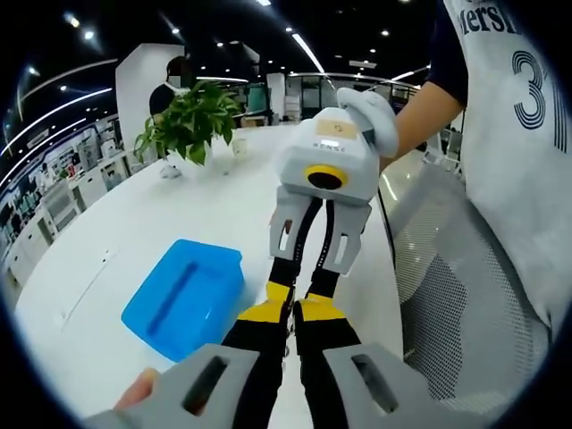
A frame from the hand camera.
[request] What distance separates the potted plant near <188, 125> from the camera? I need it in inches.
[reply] Approximately 17.2in.
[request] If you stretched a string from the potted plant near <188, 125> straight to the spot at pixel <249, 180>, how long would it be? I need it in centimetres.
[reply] The distance is about 26.1cm.
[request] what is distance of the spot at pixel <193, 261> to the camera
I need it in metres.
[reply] The depth is 0.285m.
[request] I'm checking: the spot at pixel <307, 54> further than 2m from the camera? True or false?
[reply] true
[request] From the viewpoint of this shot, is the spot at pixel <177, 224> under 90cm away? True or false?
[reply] true
